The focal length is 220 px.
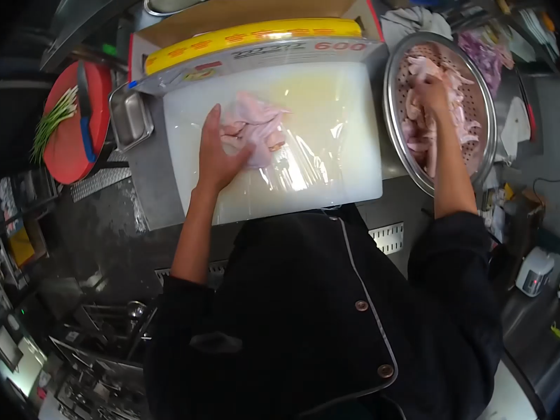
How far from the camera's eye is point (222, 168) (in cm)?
38.1

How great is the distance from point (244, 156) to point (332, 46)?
0.927ft

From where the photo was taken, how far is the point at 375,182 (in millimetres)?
492

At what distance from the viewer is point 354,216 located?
0.594 m

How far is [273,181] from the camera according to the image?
1.622 feet

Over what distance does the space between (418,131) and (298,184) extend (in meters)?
0.333

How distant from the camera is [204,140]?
14.98 inches

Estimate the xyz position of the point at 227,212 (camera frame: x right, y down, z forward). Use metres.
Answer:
(-0.126, 0.005, 0.508)

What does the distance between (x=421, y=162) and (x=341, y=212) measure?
0.253 meters

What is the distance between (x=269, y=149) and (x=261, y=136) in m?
0.038

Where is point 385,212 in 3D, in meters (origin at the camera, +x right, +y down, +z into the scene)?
(0.755, 0.019, 1.413)

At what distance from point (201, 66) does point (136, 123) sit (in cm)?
26.1

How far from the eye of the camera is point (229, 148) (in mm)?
459

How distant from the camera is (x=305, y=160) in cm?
47.3

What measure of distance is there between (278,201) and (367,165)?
0.230 m

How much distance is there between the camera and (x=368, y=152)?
0.467 metres

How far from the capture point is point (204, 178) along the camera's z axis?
388mm

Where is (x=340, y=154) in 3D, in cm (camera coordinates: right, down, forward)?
(13.6, -12.6, 46.2)
